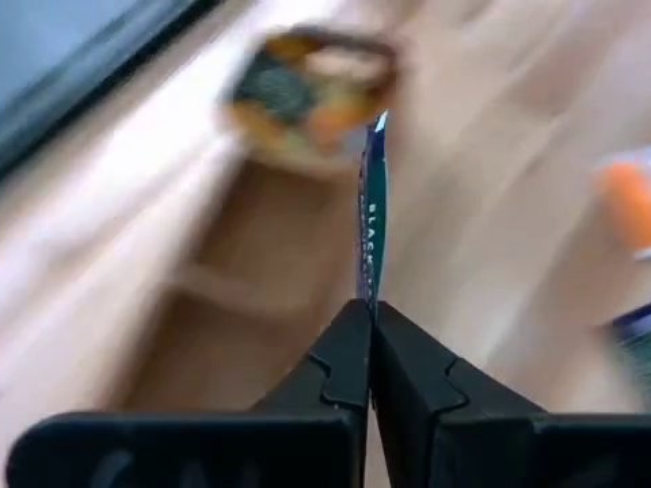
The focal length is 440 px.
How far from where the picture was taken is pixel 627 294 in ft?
0.756

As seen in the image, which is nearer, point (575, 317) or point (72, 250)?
point (575, 317)

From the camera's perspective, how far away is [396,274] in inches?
9.92

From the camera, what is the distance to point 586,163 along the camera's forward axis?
265 mm

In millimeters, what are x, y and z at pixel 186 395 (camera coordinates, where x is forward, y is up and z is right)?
(236, -81, -75)

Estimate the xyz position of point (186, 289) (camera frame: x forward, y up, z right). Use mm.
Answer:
(263, -27, -83)

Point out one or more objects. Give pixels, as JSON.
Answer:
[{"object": "dark sachet", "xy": [370, 216]}]

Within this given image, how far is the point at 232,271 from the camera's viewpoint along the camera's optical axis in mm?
262

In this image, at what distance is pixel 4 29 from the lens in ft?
1.263

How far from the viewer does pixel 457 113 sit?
29.2 centimetres

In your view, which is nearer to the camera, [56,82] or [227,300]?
[227,300]

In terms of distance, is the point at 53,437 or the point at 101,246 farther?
the point at 101,246

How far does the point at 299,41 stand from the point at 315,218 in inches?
4.10

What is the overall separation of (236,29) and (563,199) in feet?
0.893

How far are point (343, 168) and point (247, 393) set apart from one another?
133 millimetres

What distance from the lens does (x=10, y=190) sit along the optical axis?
0.311 metres

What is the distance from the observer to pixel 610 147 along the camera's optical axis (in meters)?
0.268
